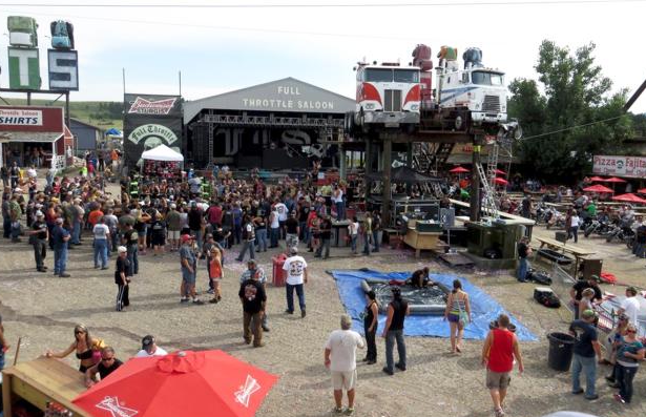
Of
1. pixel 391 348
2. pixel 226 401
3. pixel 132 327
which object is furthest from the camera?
pixel 132 327

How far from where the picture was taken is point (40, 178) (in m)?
31.0

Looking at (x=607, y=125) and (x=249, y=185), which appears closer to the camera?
(x=249, y=185)

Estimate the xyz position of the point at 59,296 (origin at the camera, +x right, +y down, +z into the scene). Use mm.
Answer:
(-5804, 1942, 12112)

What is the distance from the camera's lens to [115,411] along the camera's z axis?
5.01 meters

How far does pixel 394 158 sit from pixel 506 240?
15136 mm

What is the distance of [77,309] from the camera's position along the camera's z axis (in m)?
11.3

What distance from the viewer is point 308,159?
4628 cm

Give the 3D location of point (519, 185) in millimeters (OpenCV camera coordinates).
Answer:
(14733, -1734, 41295)

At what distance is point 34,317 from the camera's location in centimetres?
1073

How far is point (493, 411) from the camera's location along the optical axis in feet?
25.9

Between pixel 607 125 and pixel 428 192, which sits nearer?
pixel 428 192

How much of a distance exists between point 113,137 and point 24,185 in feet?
166

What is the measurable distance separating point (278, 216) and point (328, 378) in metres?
9.78

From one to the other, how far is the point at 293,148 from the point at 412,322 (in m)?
35.6

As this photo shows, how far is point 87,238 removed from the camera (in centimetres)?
1766

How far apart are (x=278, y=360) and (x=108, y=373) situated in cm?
336

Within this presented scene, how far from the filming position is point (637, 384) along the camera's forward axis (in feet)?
29.7

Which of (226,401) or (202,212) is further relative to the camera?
(202,212)

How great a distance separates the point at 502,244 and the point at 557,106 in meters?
28.7

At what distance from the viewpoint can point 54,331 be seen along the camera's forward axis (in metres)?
10.1

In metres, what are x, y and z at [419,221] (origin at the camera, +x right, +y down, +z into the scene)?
(3.13, 0.41, 17.85)

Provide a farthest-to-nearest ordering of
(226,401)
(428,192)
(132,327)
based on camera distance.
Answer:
(428,192) → (132,327) → (226,401)
